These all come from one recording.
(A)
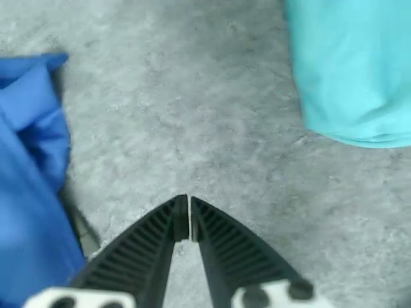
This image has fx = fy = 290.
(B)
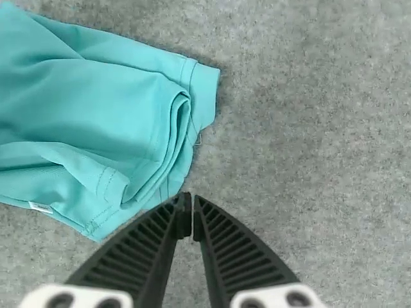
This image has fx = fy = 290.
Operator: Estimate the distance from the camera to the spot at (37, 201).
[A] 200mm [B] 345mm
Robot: [A] 200mm
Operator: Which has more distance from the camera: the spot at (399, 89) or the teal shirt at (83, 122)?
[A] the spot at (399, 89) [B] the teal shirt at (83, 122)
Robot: [A] the spot at (399, 89)
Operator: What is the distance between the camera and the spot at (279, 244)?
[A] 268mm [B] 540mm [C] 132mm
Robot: [A] 268mm
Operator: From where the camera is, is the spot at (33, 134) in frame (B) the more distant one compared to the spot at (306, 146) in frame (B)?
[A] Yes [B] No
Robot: [B] No
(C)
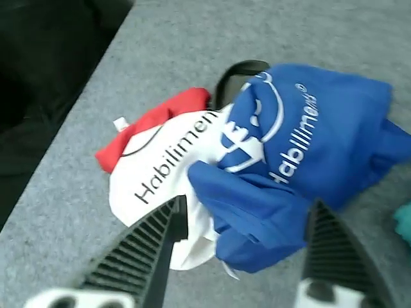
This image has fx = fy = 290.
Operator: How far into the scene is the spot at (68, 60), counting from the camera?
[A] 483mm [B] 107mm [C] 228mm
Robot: [A] 483mm
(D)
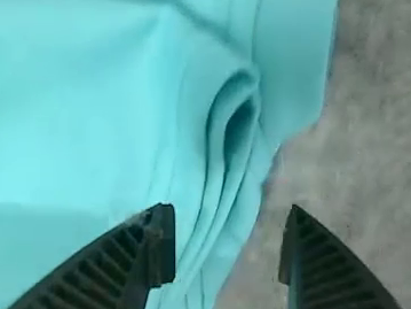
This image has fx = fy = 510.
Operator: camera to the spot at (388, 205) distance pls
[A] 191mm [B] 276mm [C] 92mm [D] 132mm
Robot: [A] 191mm
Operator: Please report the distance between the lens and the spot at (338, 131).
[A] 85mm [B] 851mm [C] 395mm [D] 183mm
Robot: [D] 183mm
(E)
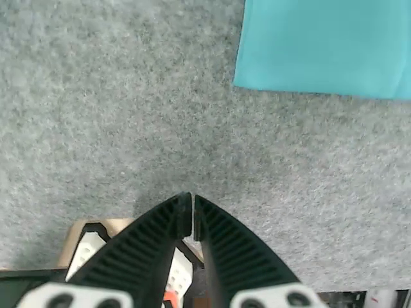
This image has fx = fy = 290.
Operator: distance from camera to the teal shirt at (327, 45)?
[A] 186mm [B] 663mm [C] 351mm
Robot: [A] 186mm
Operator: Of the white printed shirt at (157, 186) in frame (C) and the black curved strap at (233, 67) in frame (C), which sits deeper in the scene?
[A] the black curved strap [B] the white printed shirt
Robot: [A] the black curved strap
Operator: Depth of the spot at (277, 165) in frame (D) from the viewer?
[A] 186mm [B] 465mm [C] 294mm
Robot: [A] 186mm
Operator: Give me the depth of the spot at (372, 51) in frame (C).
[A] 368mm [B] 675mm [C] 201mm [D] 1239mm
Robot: [A] 368mm
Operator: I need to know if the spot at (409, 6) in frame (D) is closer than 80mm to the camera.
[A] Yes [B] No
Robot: [B] No
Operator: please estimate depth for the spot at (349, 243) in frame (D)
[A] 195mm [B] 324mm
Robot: [A] 195mm
